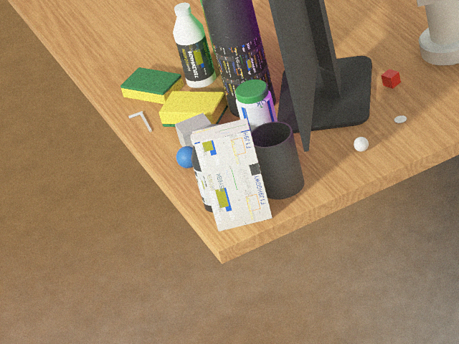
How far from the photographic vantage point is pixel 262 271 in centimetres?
435.2

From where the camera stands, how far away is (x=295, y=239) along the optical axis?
442.9 centimetres

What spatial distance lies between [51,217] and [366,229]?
2.920 feet

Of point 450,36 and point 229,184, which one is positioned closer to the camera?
point 229,184

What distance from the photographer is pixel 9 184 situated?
193.35 inches

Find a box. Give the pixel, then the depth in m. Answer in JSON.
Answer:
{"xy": [232, 174], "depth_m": 2.911}

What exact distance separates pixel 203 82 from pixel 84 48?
34.2 cm

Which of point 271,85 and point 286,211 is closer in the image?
point 286,211

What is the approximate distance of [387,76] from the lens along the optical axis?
3204mm

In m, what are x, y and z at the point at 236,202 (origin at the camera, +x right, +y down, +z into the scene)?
(0.011, 0.051, 2.944)

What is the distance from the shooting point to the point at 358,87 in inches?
126.76

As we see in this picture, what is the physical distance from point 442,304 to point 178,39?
114.3 cm

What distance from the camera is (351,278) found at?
425.5 cm

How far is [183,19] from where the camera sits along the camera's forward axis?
3.287 m

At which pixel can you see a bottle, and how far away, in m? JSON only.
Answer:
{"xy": [193, 48], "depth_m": 3.306}

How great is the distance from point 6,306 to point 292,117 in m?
1.512

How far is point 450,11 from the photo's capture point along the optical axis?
318.9 cm

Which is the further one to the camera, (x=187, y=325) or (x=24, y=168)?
(x=24, y=168)

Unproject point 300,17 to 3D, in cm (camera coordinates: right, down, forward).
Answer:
(12.3, -26.7, 303.3)
